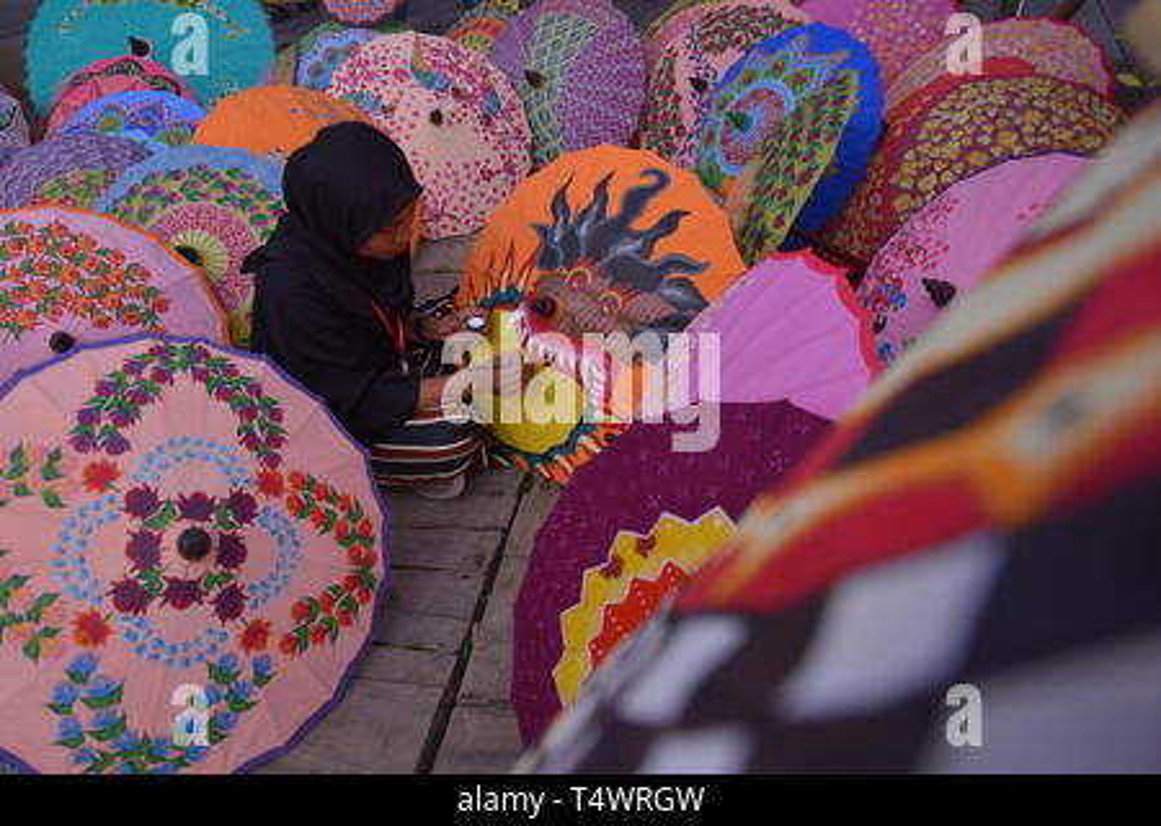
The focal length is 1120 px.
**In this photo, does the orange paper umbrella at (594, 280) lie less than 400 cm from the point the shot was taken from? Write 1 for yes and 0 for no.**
1

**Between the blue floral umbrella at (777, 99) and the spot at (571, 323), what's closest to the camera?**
The spot at (571, 323) sits closer.

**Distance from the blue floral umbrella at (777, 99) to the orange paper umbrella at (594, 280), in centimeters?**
About 83.7 cm.

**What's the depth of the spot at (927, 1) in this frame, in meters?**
Roughly 3.504 m.

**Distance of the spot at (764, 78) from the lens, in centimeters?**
The camera is 307.8 cm from the spot at (764, 78).

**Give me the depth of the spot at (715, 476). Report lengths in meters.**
Looks like 1.885 m.

